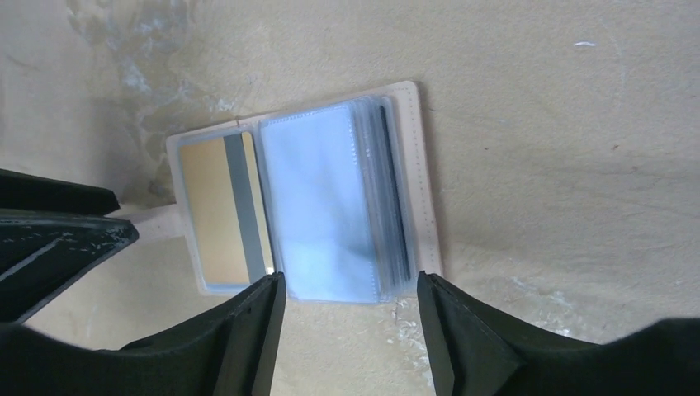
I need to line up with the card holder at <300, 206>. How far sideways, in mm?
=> left by 26
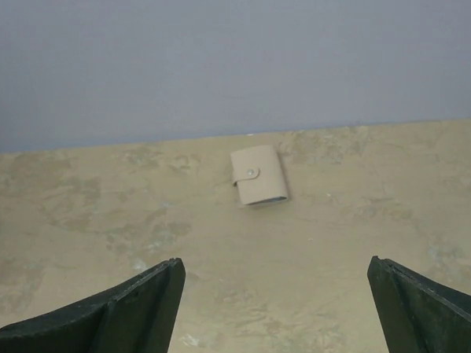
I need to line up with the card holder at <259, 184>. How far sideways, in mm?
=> left by 31
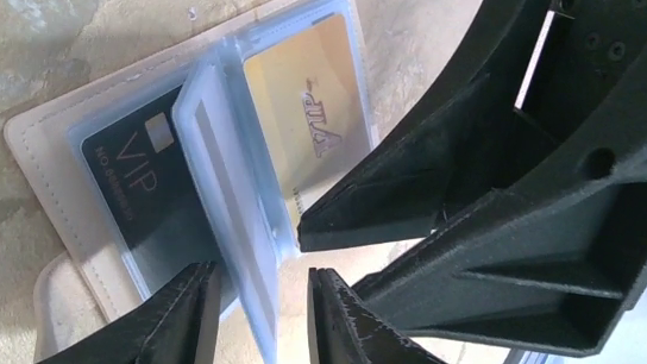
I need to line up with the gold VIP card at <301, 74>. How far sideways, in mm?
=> right by 13
